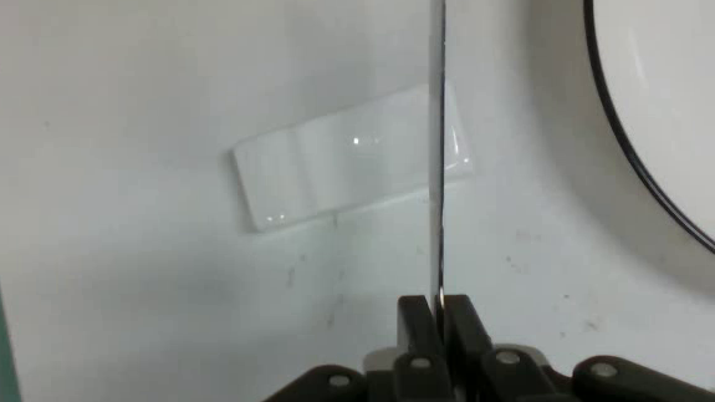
1. Give me the range from the camera to the small white rest block. Measure in mm. A rough figure will do.
247 millimeters
2. Before I do anything, I need to know how wide the small white rest block is. Measure in mm. A rough figure will do.
32 millimeters
3. How long is the small white rest block at its longest point? Measure in mm. A rough figure will do.
64 millimeters
